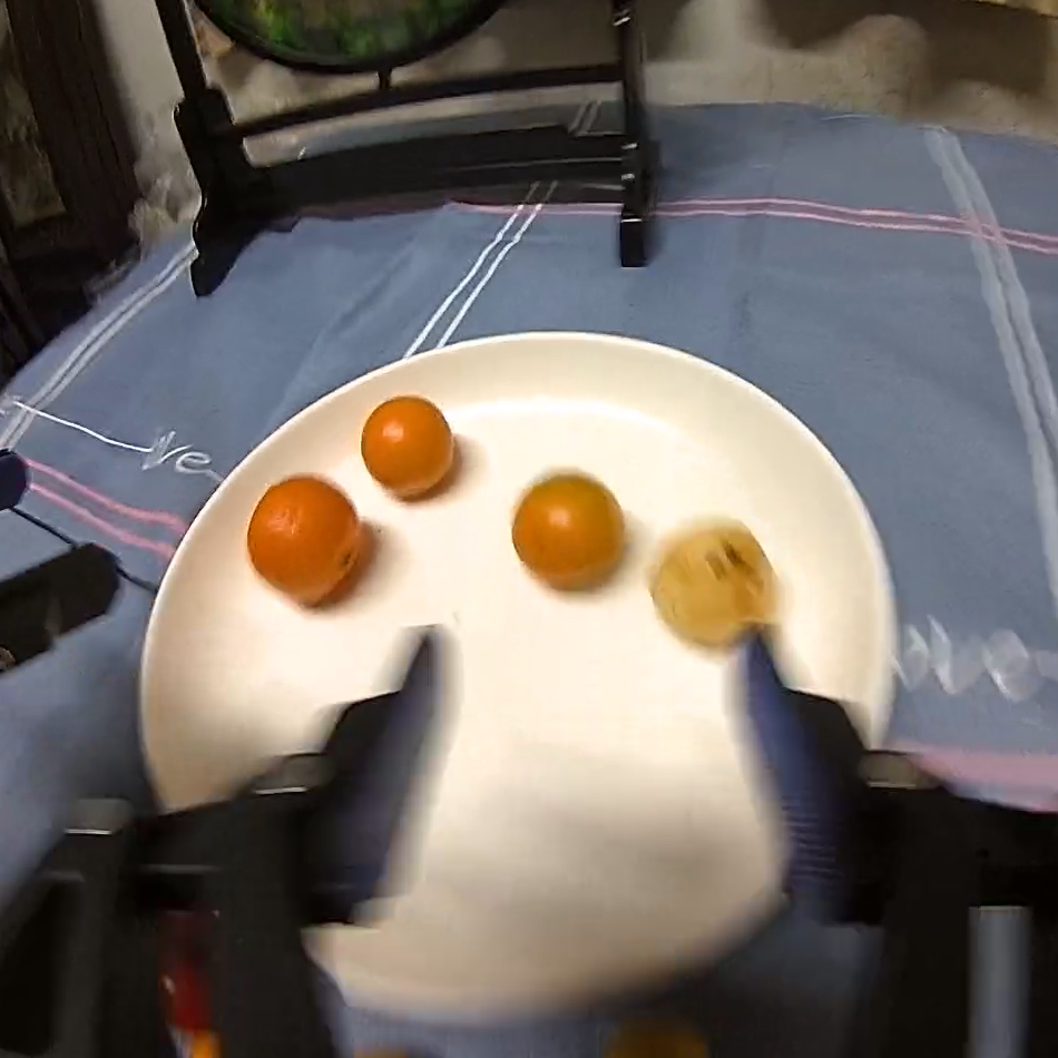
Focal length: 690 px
### Consider two statements: the largest orange at (304, 539) is to the right of the pale round fruit at (713, 580), and the largest orange at (304, 539) is to the left of the pale round fruit at (713, 580). Which statement fails, the second claim or the first claim?
(1) the first claim (2) the second claim
(1) the first claim

### If you average the pixel positions of the largest orange at (304, 539) and the pale round fruit at (713, 580), is the result to the left or right of the largest orange at (304, 539)?
(1) left (2) right
(2) right

